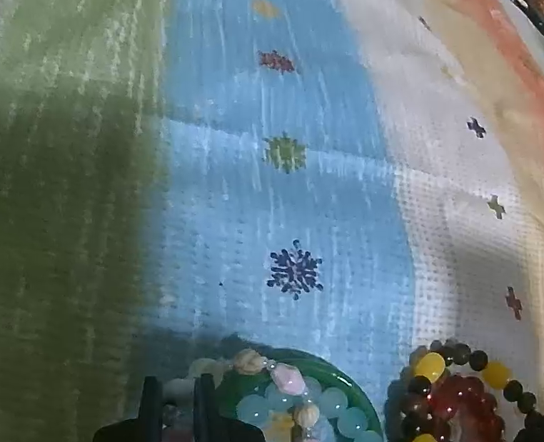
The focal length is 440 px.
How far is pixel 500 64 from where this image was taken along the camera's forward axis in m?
0.38

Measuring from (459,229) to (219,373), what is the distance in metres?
0.15

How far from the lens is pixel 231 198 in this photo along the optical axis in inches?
6.86

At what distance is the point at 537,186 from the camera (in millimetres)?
293

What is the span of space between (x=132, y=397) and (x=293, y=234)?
89 millimetres

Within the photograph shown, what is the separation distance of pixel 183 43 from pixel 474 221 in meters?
0.18

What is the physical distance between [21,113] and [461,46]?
352 millimetres

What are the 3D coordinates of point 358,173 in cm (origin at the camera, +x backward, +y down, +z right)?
(-20.9, -2.3, 4.2)

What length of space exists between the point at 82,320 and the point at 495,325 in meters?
0.20

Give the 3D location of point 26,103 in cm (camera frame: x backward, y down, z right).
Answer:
(-15.4, -5.1, -9.6)

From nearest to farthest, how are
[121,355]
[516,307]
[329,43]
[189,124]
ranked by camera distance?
[121,355] < [189,124] < [516,307] < [329,43]

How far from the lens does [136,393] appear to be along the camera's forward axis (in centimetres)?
12.7

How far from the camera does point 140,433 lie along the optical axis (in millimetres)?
85

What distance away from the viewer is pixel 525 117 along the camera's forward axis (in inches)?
13.56

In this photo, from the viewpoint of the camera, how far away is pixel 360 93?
239 millimetres

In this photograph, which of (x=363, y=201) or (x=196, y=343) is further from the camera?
(x=363, y=201)

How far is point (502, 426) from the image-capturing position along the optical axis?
176 millimetres

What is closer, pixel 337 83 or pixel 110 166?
pixel 110 166

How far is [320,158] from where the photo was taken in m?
0.20

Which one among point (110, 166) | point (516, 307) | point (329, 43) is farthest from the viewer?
point (329, 43)

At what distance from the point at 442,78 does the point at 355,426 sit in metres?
0.25

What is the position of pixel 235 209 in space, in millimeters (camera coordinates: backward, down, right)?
(-173, -5, -14)

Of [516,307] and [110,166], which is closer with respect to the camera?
[110,166]
